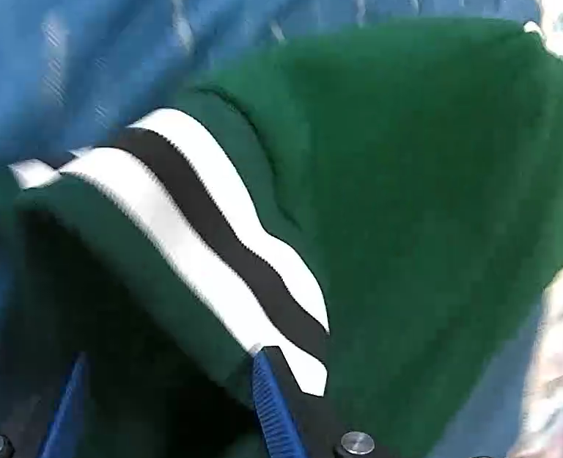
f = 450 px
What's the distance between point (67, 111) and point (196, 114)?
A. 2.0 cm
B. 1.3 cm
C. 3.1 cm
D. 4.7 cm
D
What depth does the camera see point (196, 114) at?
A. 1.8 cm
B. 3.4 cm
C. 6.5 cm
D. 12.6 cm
D
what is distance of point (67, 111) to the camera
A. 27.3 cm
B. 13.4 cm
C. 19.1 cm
B
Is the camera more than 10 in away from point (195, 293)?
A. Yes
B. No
B
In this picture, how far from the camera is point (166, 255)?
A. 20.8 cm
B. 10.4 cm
B
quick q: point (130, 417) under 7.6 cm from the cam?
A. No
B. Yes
A
